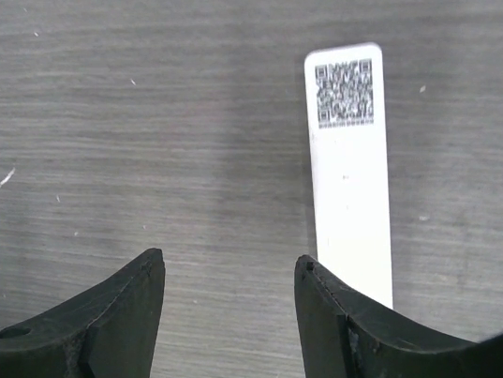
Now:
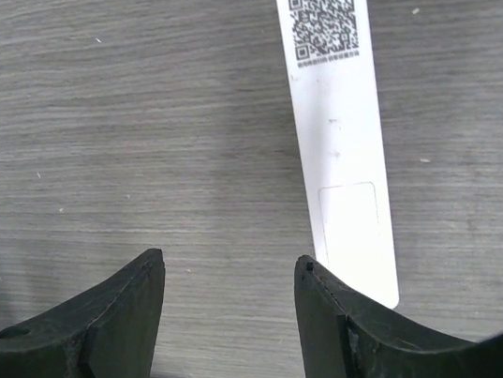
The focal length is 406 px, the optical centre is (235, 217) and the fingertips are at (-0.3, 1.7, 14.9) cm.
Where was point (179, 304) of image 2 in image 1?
[182, 333]
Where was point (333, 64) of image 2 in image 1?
[350, 128]
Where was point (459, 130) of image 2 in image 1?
[454, 195]
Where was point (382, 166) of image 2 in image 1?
[387, 219]
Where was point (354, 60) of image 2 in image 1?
[369, 127]
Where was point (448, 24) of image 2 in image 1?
[449, 103]
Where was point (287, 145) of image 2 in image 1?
[299, 194]
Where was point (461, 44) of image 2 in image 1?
[460, 121]
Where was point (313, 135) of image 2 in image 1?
[327, 187]
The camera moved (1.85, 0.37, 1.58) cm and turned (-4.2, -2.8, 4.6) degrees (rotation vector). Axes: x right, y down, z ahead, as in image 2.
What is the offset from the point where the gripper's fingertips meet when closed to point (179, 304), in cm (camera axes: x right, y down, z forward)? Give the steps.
In image 1: (182, 333)
Lens distortion: small
Corrected for the turn = (182, 333) rotated by (4.2, 2.8, -4.6) degrees = (211, 304)
Shift in x = 211 - 179 = 32 px
Pixels from centre = 211 - 235 = -24 px
Depth = (focal length * move right - pixels from centre * move ahead) / shift = (406 * 1.85 - (-24) * 1.58) / 32 = (751.1 - (-37.92)) / 32 = 789.02 / 32 = 24.7 cm
Right of the camera = (x - centre x) * depth / focal length = (179 - 235) * 24.7 / 406 = -3.4 cm
Down from the camera = (y - centre y) * depth / focal length = (304 - 217) * 24.7 / 406 = 5.3 cm
From the fingertips = (right, down, depth) - fingertips = (-3.4, 5.3, 24.7) - (-0.3, 1.7, 14.9) = (-3.1, 3.6, 9.8) cm
Would closing now pinch that exact spot? no
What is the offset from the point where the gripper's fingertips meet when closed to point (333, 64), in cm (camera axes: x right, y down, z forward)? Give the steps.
In image 1: (350, 128)
Lens distortion: small
Corrected for the turn = (350, 128) rotated by (4.2, 2.8, -4.6) degrees = (365, 85)
Shift in x = 365 - 333 = 32 px
Pixels from centre = 365 - 235 = 130 px
Depth = (focal length * move right - pixels from centre * move ahead) / shift = (406 * 1.85 - 130 * 1.58) / 32 = (751.1 - 205.4) / 32 = 545.7 / 32 = 17.1 cm
Right of the camera = (x - centre x) * depth / focal length = (333 - 235) * 17.1 / 406 = 4.1 cm
Down from the camera = (y - centre y) * depth / focal length = (64 - 217) * 17.1 / 406 = -6.4 cm
From the fingertips = (right, down, depth) - fingertips = (4.1, -6.4, 17.1) - (-0.3, 1.7, 14.9) = (4.4, -8.1, 2.2) cm
Would closing now pinch that exact spot? no
